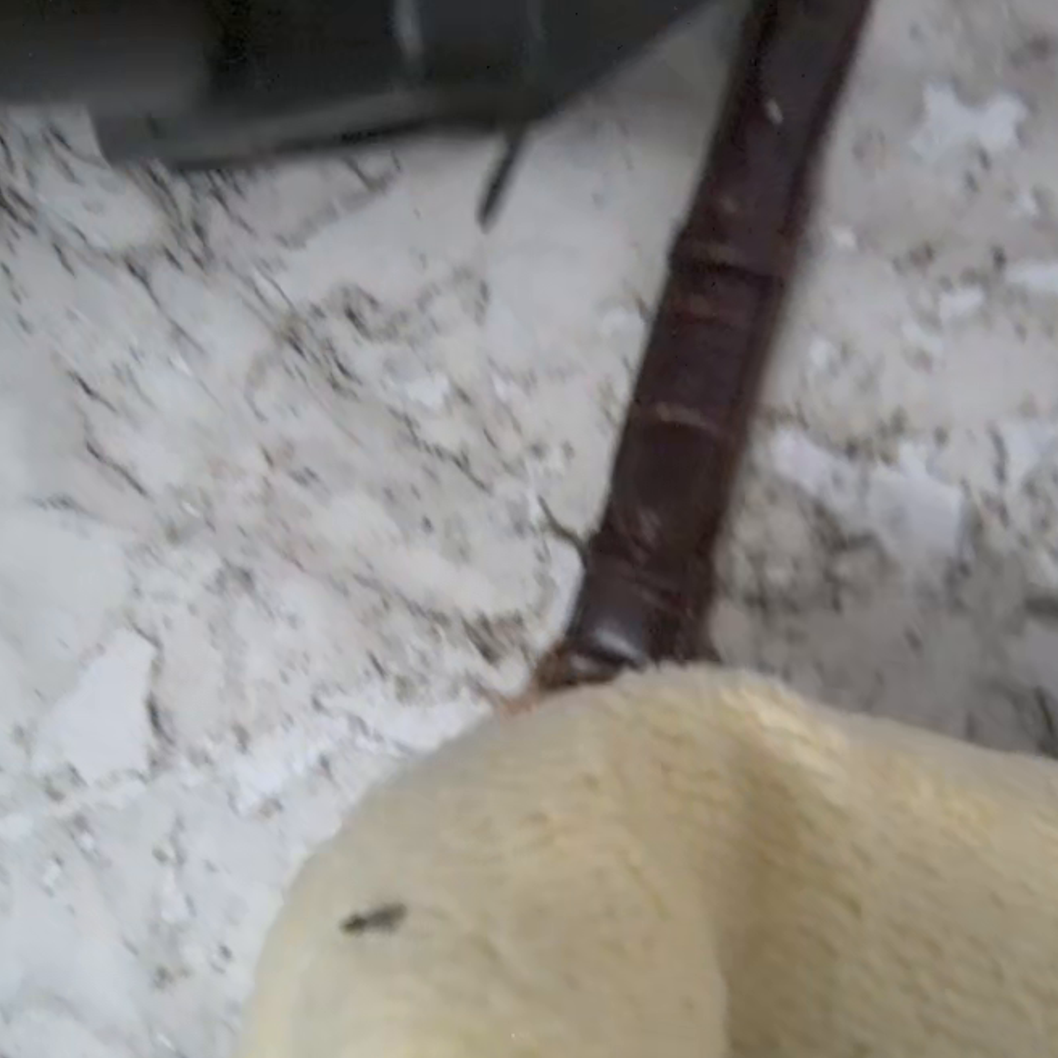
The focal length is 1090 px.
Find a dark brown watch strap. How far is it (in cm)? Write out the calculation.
Location: (641, 605)
Edge pixels: (684, 222), (798, 258)
Size in the image = sqrt((798 - 684)^2 + (258 - 222)^2) = 120 px
Physical size ≈ 1.7 cm
Distance from the camera = focal length * physical size / size in the image = 1090 * 1.7 / 120 = 15.4 cm
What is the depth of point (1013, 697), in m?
0.146
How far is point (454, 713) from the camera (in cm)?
16.7
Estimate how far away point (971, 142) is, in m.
0.158
